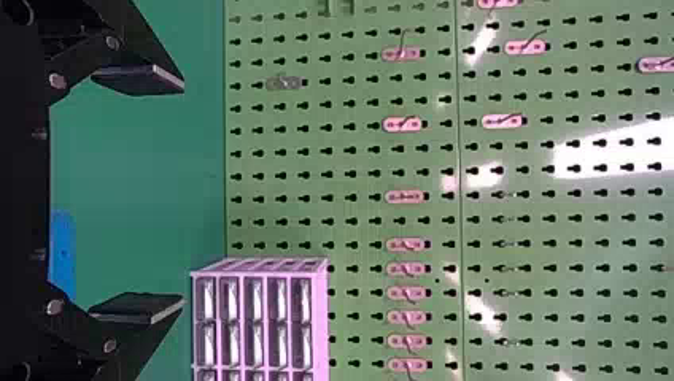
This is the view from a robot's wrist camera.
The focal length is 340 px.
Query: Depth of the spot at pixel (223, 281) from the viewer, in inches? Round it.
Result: 23
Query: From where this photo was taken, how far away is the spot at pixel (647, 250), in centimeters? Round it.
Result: 67
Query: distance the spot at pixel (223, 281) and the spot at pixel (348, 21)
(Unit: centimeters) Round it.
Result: 58
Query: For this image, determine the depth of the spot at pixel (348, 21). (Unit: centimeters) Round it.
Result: 73
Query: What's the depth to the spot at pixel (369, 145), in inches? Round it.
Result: 28
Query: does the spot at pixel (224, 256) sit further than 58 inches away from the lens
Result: no
